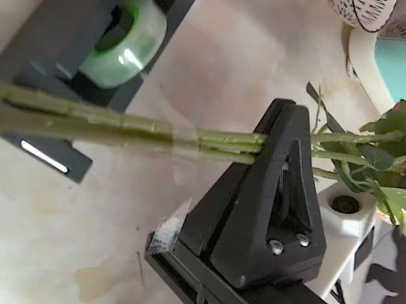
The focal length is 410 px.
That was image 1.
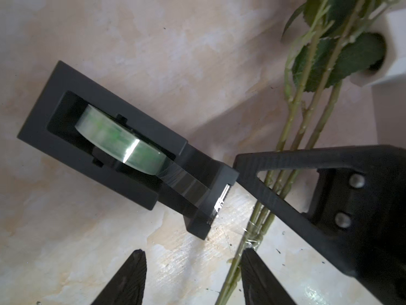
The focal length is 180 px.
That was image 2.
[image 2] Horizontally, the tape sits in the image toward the left.
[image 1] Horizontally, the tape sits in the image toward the left.
